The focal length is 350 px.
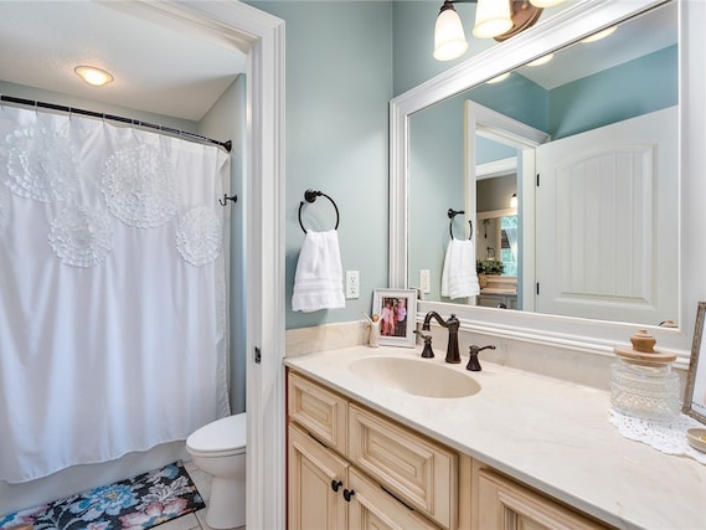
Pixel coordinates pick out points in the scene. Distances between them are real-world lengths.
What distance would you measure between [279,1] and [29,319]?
1856mm

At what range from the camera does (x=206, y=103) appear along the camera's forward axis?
2587 millimetres

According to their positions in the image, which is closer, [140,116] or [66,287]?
[66,287]

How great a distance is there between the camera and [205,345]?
223 centimetres

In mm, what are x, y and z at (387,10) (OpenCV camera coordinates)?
(161, -1197, 1654)

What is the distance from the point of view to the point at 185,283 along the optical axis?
216cm

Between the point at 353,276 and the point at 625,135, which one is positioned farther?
the point at 353,276

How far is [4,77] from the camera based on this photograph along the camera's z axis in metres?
2.14

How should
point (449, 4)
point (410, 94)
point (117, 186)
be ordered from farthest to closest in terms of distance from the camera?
point (117, 186) > point (410, 94) > point (449, 4)

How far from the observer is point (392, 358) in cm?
137

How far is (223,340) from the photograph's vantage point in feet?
7.68

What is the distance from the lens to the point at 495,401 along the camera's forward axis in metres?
0.91

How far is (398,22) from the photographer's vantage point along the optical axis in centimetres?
164

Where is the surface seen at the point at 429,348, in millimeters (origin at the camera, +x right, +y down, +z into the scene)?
(296, 321, 1365)

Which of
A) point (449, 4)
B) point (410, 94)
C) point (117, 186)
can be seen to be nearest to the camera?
point (449, 4)

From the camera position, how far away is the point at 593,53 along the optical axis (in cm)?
107

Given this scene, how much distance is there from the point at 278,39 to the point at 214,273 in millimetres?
1463

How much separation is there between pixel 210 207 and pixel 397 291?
4.60 ft

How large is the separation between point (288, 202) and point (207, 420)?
167 cm

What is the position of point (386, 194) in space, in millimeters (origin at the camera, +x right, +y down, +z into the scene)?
(157, -336, 1667)

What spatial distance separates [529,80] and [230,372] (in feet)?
7.72

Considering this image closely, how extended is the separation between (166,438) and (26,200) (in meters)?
1.50
